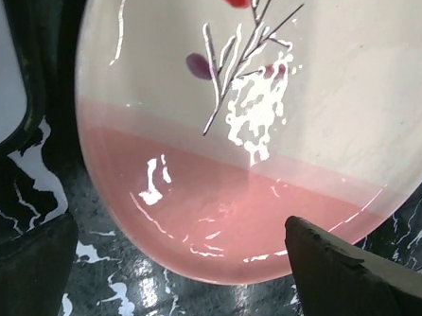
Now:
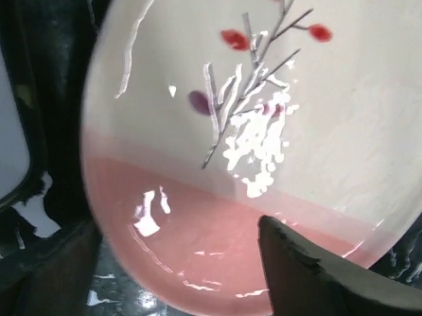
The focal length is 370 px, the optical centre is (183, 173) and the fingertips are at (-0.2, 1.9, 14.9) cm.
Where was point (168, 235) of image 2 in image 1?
[172, 203]
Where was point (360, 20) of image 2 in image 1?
out of view
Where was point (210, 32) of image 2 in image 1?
out of view
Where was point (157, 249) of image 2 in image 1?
[160, 217]
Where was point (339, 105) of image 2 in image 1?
[345, 63]
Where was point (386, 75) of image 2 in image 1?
[396, 28]
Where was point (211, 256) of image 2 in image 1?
[216, 223]
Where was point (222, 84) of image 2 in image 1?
[222, 45]
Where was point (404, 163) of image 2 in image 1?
[413, 122]
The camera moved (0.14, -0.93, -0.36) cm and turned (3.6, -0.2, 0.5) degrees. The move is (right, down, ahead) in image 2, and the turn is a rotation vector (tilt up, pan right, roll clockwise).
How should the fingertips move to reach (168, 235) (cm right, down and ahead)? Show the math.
In image 1: (172, 203)
Lens distortion: small
With the camera's turn undone = (172, 203) rotated by (-3.6, 0.2, -0.5) degrees = (174, 227)
Parallax in y = 227 - 235 = -8 px, too small to triangulate
Depth ≈ 16.1 cm
Right of the camera = (x - centre x) · depth / focal length = (168 - 183) · 16.1 / 370 = -0.7 cm
Down from the camera = (y - centre y) · depth / focal length = (235 - 173) · 16.1 / 370 = 2.7 cm
From the fingertips = (right, down, depth) - fingertips = (-0.7, 2.7, 16.1) - (-0.2, 1.9, 14.9) = (-0.5, 0.8, 1.2) cm
Would the fingertips close on that exact spot? maybe
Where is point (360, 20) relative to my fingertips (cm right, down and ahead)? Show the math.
In image 1: out of view, so can't triangulate
Depth ≈ 15.6 cm
Right of the camera ≈ 7.5 cm
Down from the camera ≈ -6.6 cm
From the fingertips = (right, down, depth) - fingertips = (7.5, -6.6, 15.6) - (-0.2, 1.9, 14.9) = (7.7, -8.5, 0.7) cm
Would the fingertips close on that exact spot? no
